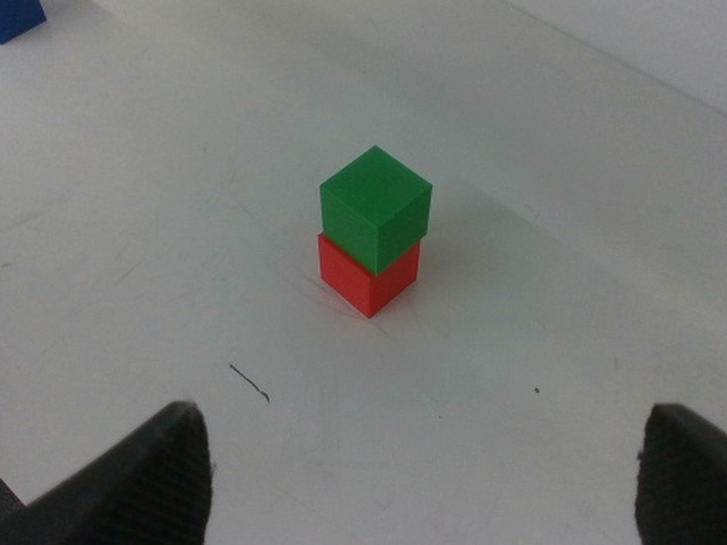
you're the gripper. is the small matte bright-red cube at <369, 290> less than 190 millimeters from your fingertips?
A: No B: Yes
A
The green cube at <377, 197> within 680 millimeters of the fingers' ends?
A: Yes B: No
A
